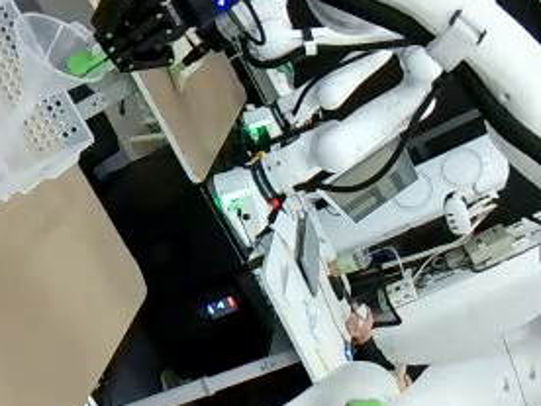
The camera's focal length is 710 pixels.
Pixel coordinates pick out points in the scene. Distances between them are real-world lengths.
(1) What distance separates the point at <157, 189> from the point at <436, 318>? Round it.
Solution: 3.0 metres
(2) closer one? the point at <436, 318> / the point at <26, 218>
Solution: the point at <26, 218>
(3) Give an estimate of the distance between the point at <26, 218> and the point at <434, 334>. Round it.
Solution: 4.1 metres
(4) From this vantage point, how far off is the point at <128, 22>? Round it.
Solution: 0.7 metres
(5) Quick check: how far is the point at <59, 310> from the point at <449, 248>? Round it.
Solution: 4.6 metres
